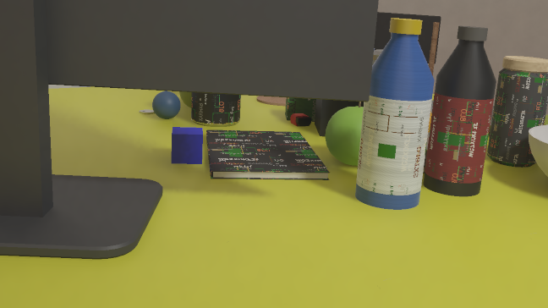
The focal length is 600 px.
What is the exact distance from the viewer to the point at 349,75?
496mm

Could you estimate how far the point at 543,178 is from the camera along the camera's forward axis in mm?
723

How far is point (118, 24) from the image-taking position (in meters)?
0.483

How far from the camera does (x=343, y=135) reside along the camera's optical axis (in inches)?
27.55

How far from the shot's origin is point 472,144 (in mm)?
625

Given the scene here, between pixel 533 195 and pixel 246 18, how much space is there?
38.8 centimetres

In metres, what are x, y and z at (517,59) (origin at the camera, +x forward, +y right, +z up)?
(0.740, 0.304, 0.117)

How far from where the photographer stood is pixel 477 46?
616 mm

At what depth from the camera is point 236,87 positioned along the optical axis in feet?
1.632

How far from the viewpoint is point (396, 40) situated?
569 mm

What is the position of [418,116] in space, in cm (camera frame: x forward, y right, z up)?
(56.8, 13.7, 3.6)

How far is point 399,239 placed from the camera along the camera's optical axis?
517 millimetres

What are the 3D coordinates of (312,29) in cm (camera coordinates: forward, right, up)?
(48.6, 3.1, 10.1)
